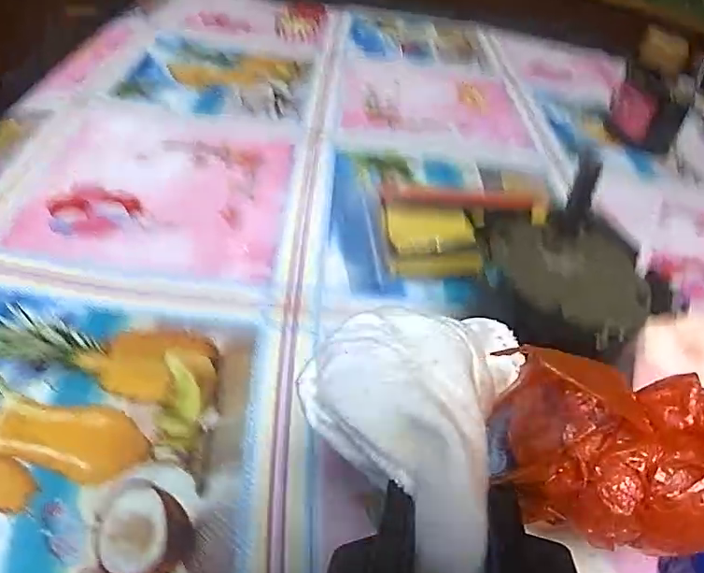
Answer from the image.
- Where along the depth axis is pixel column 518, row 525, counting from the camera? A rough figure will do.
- 0.09 m.
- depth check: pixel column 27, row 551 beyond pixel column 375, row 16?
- No.
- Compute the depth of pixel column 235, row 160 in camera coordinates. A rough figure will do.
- 0.30 m.
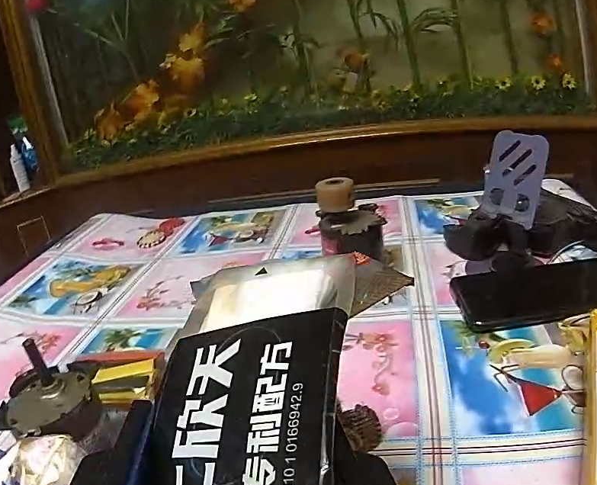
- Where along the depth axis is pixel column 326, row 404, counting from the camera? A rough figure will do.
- 0.09 m.
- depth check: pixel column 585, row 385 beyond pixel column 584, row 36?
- No.
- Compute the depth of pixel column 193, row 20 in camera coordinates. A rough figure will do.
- 1.25 m.
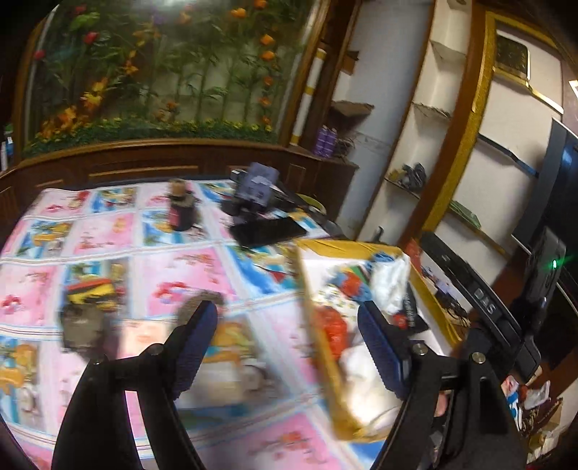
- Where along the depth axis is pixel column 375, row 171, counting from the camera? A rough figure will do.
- 1.52 m.
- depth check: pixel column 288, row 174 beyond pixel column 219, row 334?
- Yes.
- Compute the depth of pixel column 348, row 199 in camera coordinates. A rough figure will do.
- 1.77 m.
